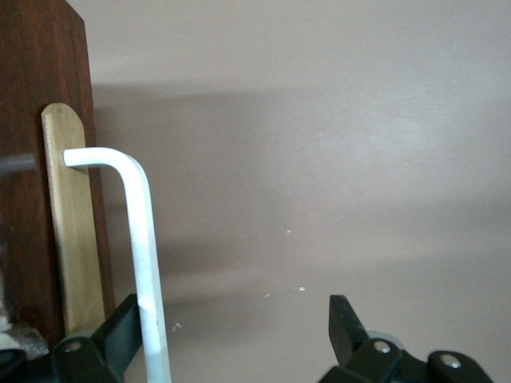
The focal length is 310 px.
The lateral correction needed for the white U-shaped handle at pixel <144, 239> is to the left.
